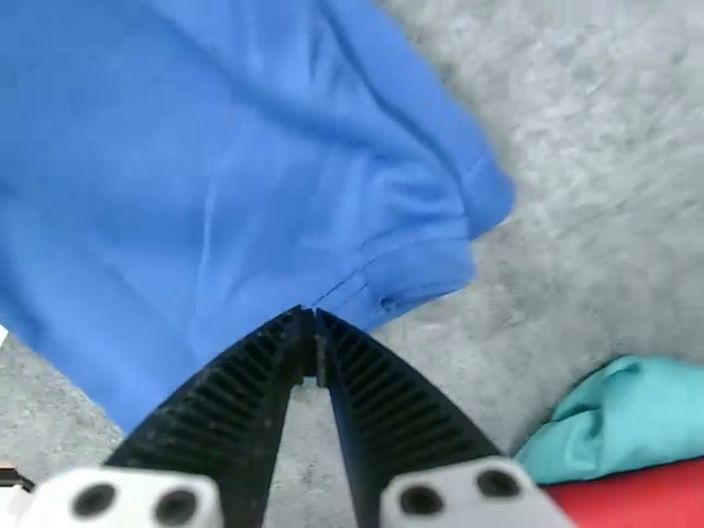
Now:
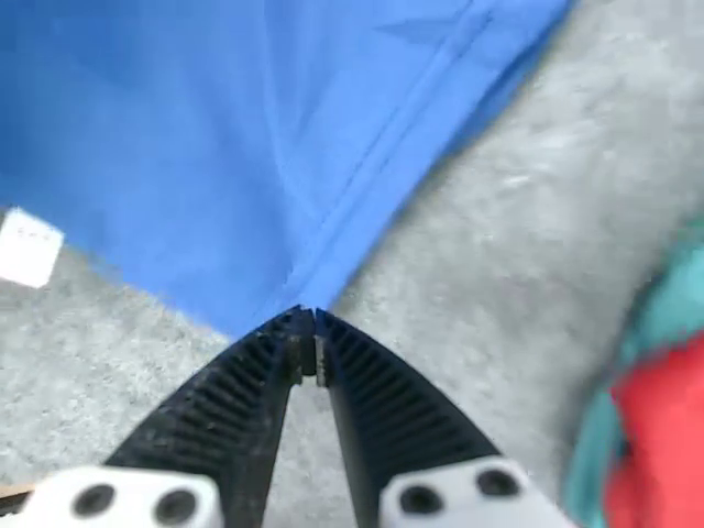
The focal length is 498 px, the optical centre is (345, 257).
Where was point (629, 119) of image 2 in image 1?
[534, 291]
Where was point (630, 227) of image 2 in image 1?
[522, 369]
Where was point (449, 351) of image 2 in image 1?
hidden
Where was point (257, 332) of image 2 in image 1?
on the gripper
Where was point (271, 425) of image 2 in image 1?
on the gripper
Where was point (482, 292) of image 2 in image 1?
hidden
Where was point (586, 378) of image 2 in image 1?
hidden
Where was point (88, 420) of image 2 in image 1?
[38, 428]
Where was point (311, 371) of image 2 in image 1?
on the gripper
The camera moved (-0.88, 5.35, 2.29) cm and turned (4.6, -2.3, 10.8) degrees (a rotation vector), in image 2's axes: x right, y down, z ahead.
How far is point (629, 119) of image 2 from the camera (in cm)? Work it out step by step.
Same point in image 1: (534, 291)
Lens distortion: small
Without the rotation = (534, 291) rotated by (-4.6, 2.3, -10.8) degrees = (565, 293)
Disparity in y = 293 - 119 = 174 px
Pixels from centre = 293 - 257 = 36 px
Depth = (focal length * move down - pixels from centre * move ahead) / disparity = (498 * 5.35 - 36 * 2.29) / 174 = (2664.3 - 82.44) / 174 = 2581.86 / 174 = 14.8 cm
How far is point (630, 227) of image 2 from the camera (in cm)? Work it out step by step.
Same point in image 1: (522, 369)
Lens distortion: small
Without the rotation = (522, 369) rotated by (-4.6, 2.3, -10.8) degrees = (571, 375)
Disparity in y = 375 - 227 = 148 px
Pixels from centre = 375 - 257 = 118 px
Depth = (focal length * move down - pixels from centre * move ahead) / disparity = (498 * 5.35 - 118 * 2.29) / 148 = (2664.3 - 270.22) / 148 = 2394.08 / 148 = 16.2 cm
